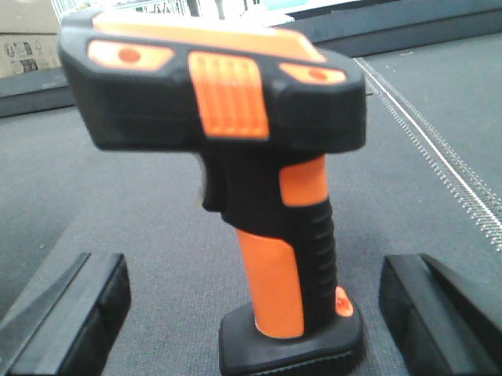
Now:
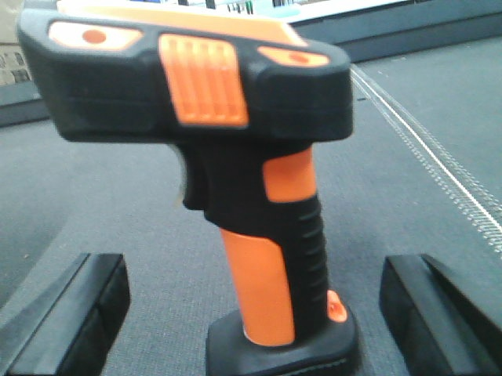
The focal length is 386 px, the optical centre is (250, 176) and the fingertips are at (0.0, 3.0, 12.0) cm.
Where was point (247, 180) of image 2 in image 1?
[264, 185]
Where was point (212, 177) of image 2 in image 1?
[231, 182]
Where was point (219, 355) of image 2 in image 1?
[232, 346]
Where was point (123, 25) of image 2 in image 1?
[155, 44]
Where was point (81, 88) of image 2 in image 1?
[118, 104]
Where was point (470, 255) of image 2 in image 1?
[471, 253]
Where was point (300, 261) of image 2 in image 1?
[311, 260]
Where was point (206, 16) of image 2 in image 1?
[230, 32]
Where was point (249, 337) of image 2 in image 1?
[260, 329]
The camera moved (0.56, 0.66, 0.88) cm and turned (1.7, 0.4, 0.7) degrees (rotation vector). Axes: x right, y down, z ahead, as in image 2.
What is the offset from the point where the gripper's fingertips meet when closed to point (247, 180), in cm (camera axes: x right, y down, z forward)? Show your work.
In image 1: (264, 185)
Lens distortion: small
Corrected for the turn = (264, 185) rotated by (-1.7, -0.4, -0.7) degrees = (261, 196)
Disparity in y = 196 - 180 = 16 px
Pixels from centre = 196 - 176 = 20 px
Depth = (focal length × move down - pixels from centre × move ahead) / disparity = (386 × 0.66 - 20 × 0.88) / 16 = (254.76 - 17.6) / 16 = 237.16 / 16 = 14.8 cm
Right of the camera = (x - centre x) × depth / focal length = (247 - 250) × 14.8 / 386 = -0.1 cm
Down from the camera = (y - centre y) × depth / focal length = (180 - 176) × 14.8 / 386 = 0.2 cm
Offset = (right, down, depth) - fingertips = (-0.1, 0.2, 14.8) - (0.0, 3.0, 12.0) = (-0.1, -2.8, 2.8) cm
Between the fingers? no
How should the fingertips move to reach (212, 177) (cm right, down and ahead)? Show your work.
In image 1: (231, 182)
Lens distortion: small
Corrected for the turn = (231, 182) rotated by (-1.7, -0.4, -0.7) degrees = (228, 194)
Disparity in y = 194 - 177 = 17 px
Pixels from centre = 194 - 176 = 18 px
Depth = (focal length × move down - pixels from centre × move ahead) / disparity = (386 × 0.66 - 18 × 0.88) / 17 = (254.76 - 15.84) / 17 = 238.92 / 17 = 14.1 cm
Right of the camera = (x - centre x) × depth / focal length = (212 - 250) × 14.1 / 386 = -1.4 cm
Down from the camera = (y - centre y) × depth / focal length = (177 - 176) × 14.1 / 386 = 0.0 cm
Offset = (right, down, depth) - fingertips = (-1.4, 0.0, 14.1) - (0.0, 3.0, 12.0) = (-1.4, -3.0, 2.1) cm
Between the fingers? no
